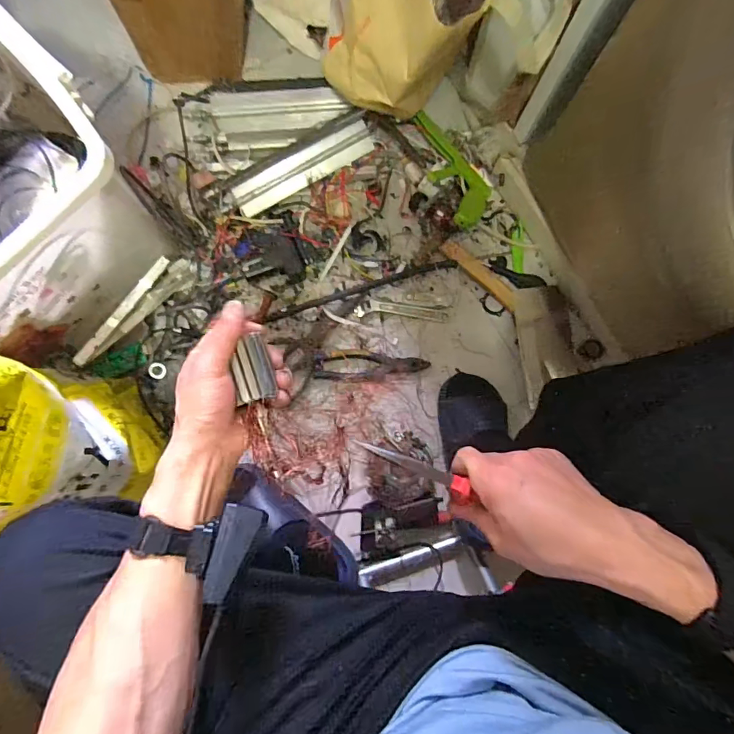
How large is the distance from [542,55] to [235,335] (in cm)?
54.8

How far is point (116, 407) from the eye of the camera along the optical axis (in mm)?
626

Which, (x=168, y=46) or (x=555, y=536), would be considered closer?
(x=555, y=536)

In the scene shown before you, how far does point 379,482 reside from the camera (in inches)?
29.40

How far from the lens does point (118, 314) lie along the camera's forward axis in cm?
69.4

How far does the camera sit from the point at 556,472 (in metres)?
0.326

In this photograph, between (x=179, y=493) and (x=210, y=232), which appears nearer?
(x=179, y=493)

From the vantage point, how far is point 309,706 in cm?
35.9

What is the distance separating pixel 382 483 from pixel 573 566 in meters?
0.477

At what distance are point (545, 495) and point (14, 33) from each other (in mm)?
735

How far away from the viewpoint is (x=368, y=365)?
78.3 cm

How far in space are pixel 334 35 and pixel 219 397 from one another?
0.616m

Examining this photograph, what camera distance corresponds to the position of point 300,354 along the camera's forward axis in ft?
2.556

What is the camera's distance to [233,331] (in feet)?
1.207

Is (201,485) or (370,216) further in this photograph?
(370,216)

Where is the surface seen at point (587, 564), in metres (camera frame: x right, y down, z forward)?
(0.141, 0.126, 0.285)

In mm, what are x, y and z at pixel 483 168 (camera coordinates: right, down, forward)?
(211, -358, 804)

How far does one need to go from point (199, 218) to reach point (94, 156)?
1.003 ft

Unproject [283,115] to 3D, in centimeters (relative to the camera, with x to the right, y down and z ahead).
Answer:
(-15.8, -47.3, 83.9)

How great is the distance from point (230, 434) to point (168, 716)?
0.635 feet

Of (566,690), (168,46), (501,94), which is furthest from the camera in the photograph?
(168,46)

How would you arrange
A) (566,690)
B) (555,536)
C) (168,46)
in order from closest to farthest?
(555,536) → (566,690) → (168,46)

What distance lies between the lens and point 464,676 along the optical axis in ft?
1.141
